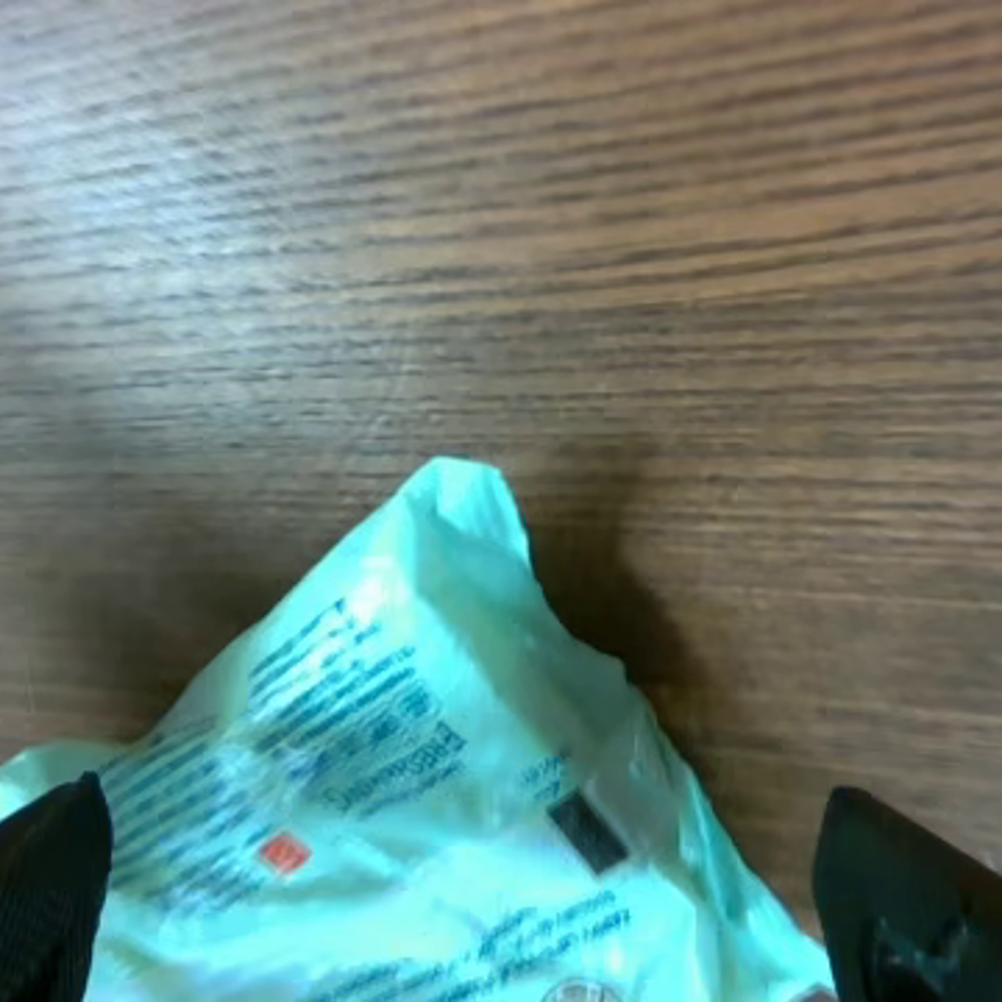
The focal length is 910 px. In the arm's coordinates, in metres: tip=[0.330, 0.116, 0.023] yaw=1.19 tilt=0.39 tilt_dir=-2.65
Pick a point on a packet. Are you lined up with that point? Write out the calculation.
Packet: at (418, 830)
Spot straight below the gripper: (486, 785)
Offset right in the image ~ -0.008 m
Offset up in the image ~ -0.007 m
Image right, in the arm's axes = (cos(yaw), sin(yaw)) = (cos(1.19), sin(1.19)) = (0.372, 0.928)
Image up, in the arm's axes = (-sin(yaw), cos(yaw)) = (-0.928, 0.372)
Move = offset right * image right + offset up * image up = -0.008 * (0.372, 0.928) + (-0.007) * (-0.928, 0.372) = (0.004, -0.010) m
New position = tip + move = (0.330, 0.116) + (0.004, -0.010) = (0.334, 0.106) m
Distance to move = sqrt(0.004**2 + (-0.010)**2) = 0.011 m
Lined up (within 0.02 m)? 0.011 < 0.02, so yes
